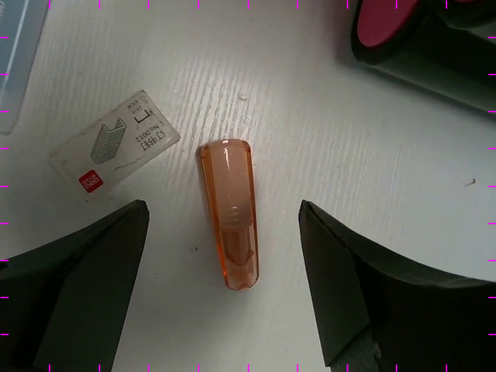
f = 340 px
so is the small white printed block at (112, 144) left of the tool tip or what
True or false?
True
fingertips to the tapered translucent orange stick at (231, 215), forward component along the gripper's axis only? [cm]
1.4 centimetres more.
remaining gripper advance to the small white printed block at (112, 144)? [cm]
Approximately 2.9 centimetres.
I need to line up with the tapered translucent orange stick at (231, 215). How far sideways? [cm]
Best guess: 0.4 centimetres right.
